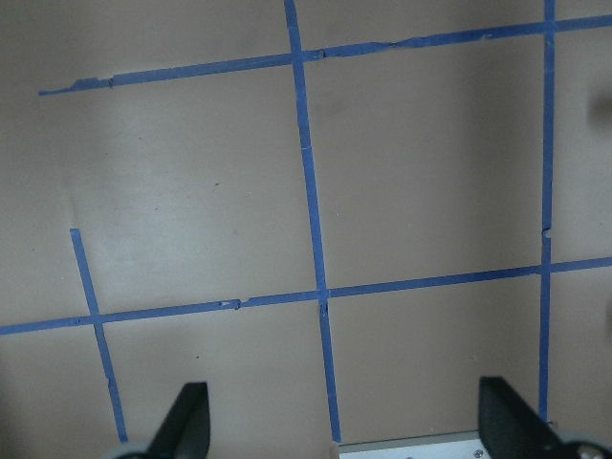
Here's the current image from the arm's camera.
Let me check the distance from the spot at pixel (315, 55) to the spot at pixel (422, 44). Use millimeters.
100 mm.
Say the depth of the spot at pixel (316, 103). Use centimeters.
42.7 cm.
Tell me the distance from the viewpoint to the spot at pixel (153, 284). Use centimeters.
47.0 cm.
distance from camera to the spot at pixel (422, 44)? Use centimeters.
41.5 cm.
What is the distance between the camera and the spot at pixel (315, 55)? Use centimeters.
41.7 cm.
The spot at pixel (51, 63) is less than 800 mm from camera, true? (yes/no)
Yes.
